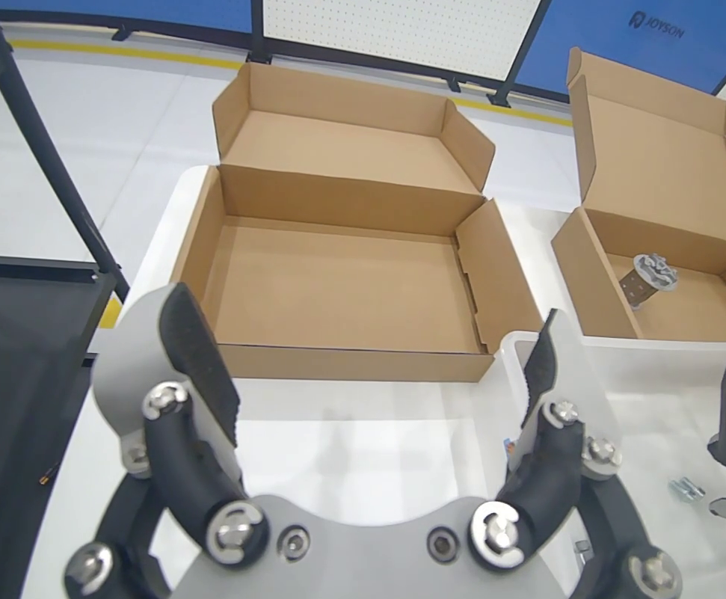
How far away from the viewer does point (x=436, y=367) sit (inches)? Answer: about 12.5 inches
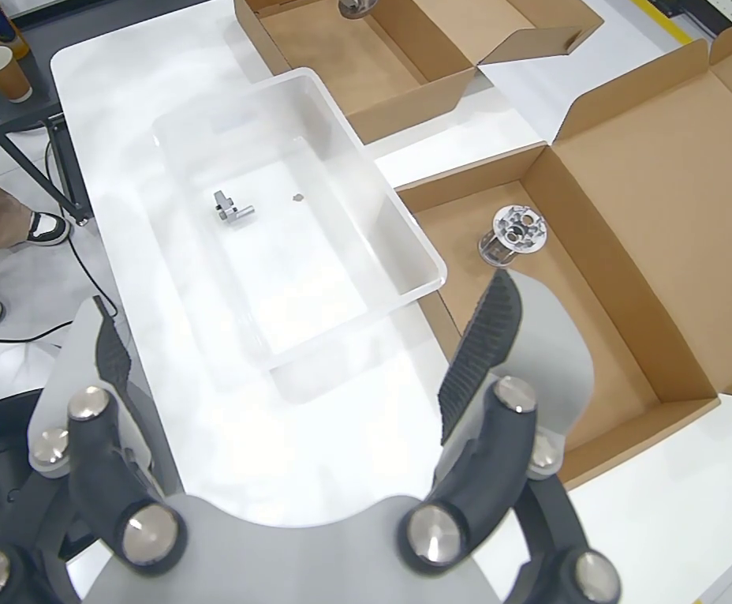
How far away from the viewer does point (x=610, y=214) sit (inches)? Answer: about 17.2 inches
